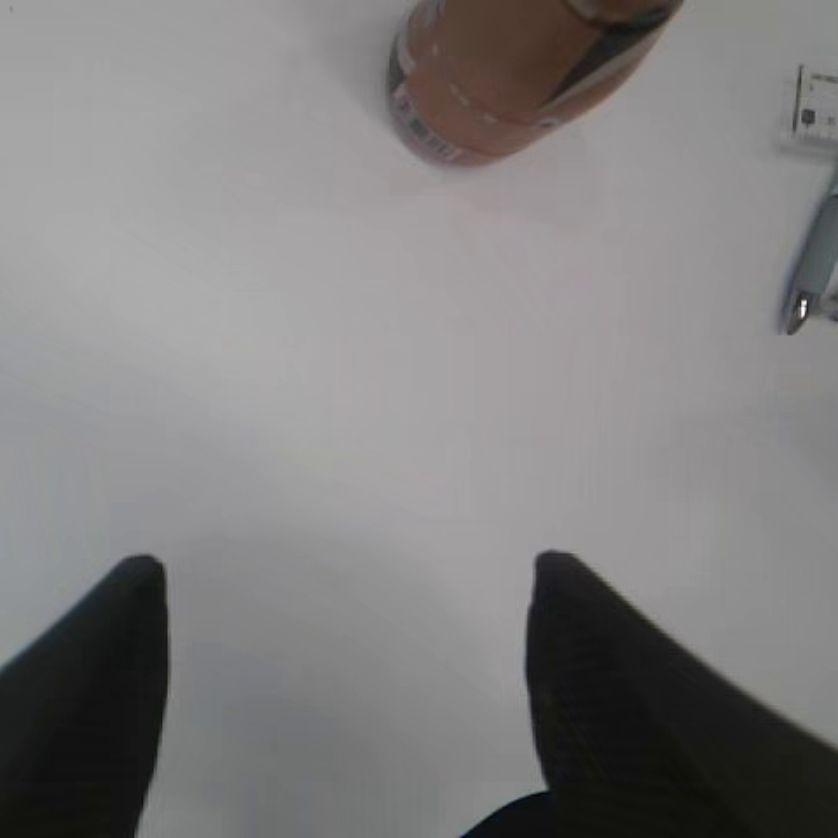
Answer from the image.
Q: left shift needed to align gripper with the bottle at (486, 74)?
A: nope
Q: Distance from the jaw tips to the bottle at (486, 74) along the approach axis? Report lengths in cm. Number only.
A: 14.4
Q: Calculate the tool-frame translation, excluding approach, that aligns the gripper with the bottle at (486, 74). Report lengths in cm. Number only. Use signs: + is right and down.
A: 3.7, -6.9
